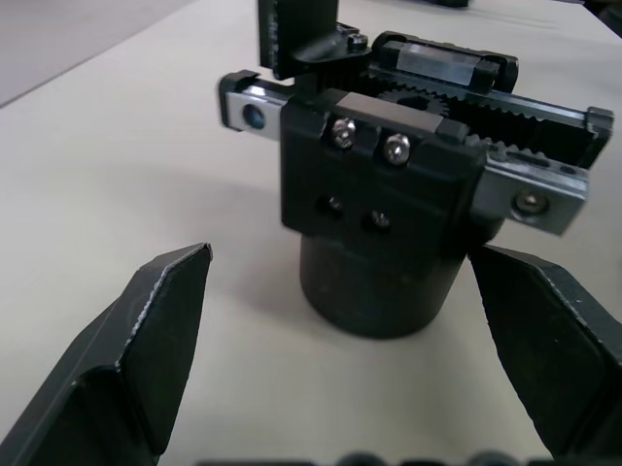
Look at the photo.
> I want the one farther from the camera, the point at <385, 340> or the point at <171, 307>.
point at <385, 340>
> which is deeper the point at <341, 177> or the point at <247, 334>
point at <247, 334>
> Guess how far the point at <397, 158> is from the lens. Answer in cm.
6.7
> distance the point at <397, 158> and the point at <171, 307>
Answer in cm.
5.0
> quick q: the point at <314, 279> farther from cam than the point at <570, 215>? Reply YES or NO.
YES
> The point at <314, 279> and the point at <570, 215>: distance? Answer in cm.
6.2
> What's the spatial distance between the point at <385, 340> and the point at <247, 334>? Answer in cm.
3.9
